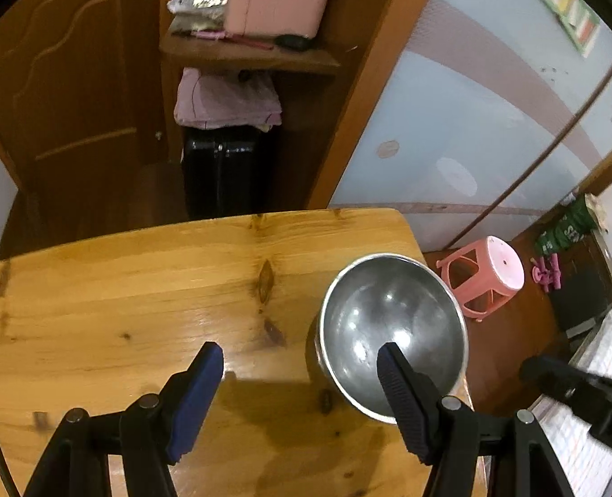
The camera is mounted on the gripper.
### I want to know how far the point at (294, 327) is from the camera.
202 millimeters.

### The point at (194, 72) or the point at (509, 396), which one's closer?
The point at (194, 72).

### The point at (531, 304) vs the point at (314, 211), which is nearer the lens?
The point at (314, 211).

### The point at (212, 364) closer than the point at (355, 241)? Return a boolean.
True

### The point at (212, 364) and the point at (531, 304): distance?
1879 millimeters.

### Let me check the distance from the point at (294, 327) to the point at (314, 211).
116 millimeters.

